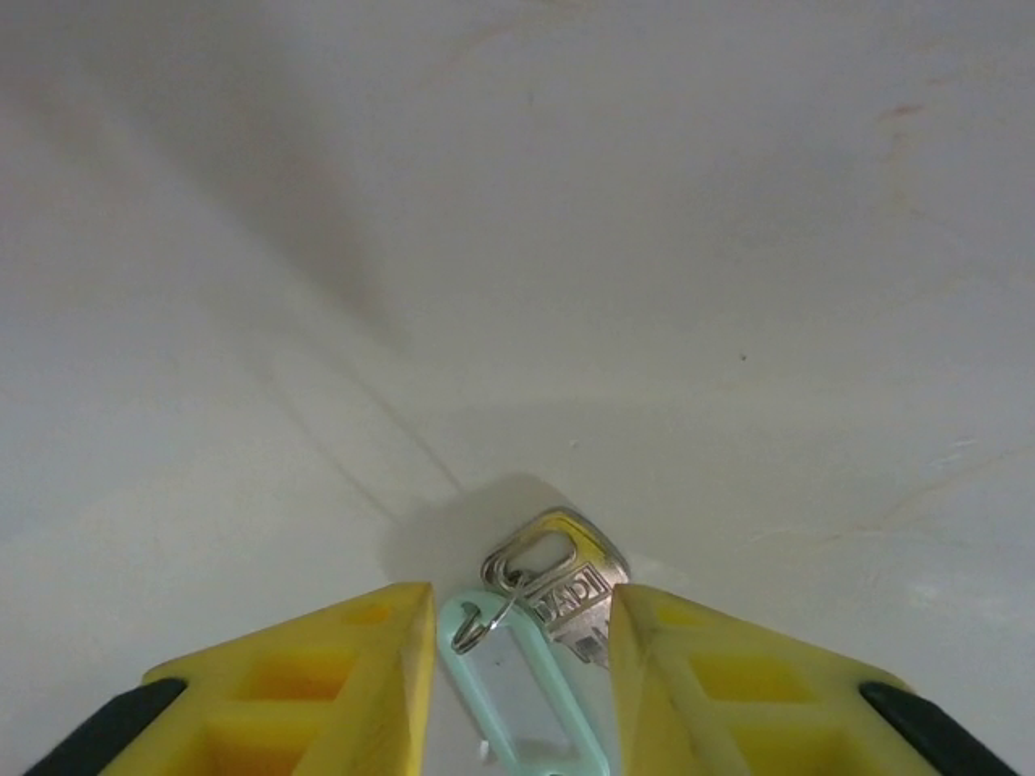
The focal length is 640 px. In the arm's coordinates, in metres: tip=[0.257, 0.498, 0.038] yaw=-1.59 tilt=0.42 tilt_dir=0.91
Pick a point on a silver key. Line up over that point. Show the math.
Silver key: at (566, 597)
Spot straight below the gripper: (558, 559)
Error right in the image ≈ 0.001 m
Error up in the image ≈ -0.007 m
Image right, in the arm's axes = (cos(yaw), sin(yaw)) = (cos(-1.59), sin(-1.59)) = (-0.019, -1.000)
Image up, in the arm's axes = (-sin(yaw), cos(yaw)) = (1.000, -0.019)
Move = error right × image right + error up × image up = 0.001 × (-0.019, -1.000) + (-0.007) × (1.000, -0.019) = (-0.007, -0.001) m
Goal = tip + move = (0.257, 0.498) + (-0.007, -0.001) = (0.250, 0.497) m
Distance to move = √((-0.007)² + (-0.001)²) = 0.007 m
Lined up before the move (within 0.02 m)? 0.007 < 0.02, so yes
